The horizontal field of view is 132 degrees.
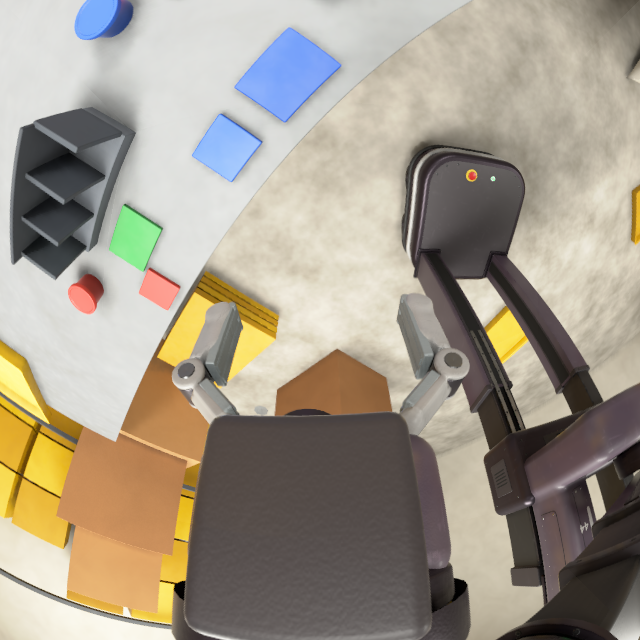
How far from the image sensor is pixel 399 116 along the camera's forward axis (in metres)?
0.889

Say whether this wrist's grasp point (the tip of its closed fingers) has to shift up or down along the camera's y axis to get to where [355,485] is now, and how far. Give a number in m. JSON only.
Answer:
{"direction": "down", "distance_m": 0.026}

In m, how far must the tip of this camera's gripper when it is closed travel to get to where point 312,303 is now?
1.467

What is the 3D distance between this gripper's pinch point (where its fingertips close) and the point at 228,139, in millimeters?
290

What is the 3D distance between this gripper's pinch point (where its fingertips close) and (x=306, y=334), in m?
1.645

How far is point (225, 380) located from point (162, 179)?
1.173ft

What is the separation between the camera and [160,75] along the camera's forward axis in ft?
0.685

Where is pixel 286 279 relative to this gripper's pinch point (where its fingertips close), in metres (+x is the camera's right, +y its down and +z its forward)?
(-0.178, -0.212, 1.346)

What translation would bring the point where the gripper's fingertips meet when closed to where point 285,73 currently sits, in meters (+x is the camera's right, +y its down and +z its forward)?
(-0.038, -0.275, 0.105)

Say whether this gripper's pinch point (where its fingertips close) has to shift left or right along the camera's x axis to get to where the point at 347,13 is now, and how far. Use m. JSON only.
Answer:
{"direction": "right", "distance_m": 0.032}

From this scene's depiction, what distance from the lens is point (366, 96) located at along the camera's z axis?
2.747 feet

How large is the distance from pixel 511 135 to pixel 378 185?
72.6 cm

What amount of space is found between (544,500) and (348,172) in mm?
1263

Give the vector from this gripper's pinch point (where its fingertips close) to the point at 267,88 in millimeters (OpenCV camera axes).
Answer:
(-60, -262, 117)

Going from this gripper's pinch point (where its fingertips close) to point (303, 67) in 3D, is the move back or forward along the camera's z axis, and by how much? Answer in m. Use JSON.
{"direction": "forward", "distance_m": 0.100}

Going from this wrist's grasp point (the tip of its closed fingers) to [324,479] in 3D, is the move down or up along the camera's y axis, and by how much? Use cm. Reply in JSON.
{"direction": "down", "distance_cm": 2.5}

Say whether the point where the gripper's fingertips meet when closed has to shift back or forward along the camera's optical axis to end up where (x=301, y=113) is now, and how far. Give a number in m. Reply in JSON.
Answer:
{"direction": "forward", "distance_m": 0.147}

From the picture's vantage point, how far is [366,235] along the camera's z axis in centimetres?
128.8

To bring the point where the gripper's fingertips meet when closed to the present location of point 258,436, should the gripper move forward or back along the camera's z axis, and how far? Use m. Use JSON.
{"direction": "back", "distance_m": 0.083}

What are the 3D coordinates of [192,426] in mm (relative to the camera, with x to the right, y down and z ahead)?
(-833, 696, 1591)
